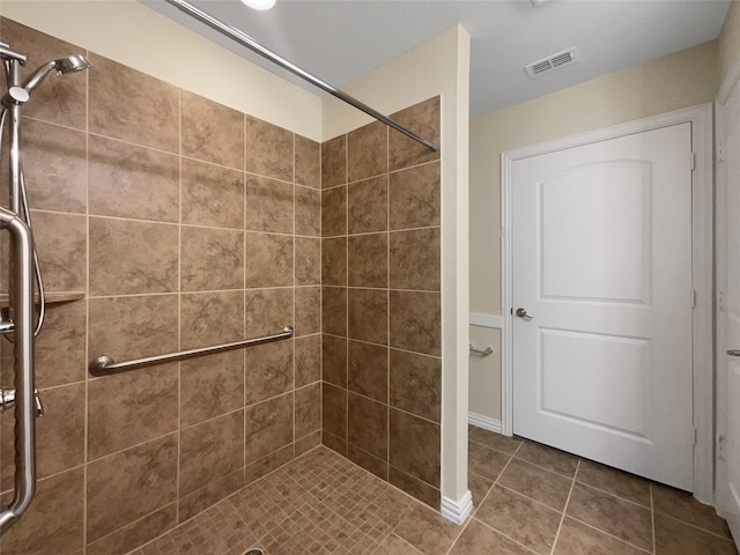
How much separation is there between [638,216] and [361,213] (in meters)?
1.51

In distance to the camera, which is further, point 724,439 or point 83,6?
point 724,439

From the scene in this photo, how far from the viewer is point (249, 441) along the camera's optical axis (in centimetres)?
161

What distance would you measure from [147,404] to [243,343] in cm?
44

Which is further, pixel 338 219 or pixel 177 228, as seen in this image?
pixel 338 219

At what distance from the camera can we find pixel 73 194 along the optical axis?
44.0 inches

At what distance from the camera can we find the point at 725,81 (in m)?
1.29

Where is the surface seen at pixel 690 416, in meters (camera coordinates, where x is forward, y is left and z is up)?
(1.53, -1.62, -0.70)

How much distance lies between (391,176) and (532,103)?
119 centimetres

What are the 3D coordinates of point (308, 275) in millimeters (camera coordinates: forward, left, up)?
(1891, 386, 11)

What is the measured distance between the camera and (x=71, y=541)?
1115mm

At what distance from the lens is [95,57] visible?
116 centimetres

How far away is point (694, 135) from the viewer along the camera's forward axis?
149cm

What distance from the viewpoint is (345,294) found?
1828 mm

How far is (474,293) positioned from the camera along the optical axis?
7.41 feet

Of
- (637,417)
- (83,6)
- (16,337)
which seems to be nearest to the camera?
(16,337)

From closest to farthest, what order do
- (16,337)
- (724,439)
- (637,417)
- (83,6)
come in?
(16,337)
(83,6)
(724,439)
(637,417)

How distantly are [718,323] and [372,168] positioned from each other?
183 cm

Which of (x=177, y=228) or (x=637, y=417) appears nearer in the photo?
(x=177, y=228)

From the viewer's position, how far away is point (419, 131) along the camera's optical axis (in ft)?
4.87

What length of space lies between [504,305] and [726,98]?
1396 mm

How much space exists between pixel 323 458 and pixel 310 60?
2.26 metres

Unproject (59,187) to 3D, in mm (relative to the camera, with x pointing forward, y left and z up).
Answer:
(1092, 1118, 323)
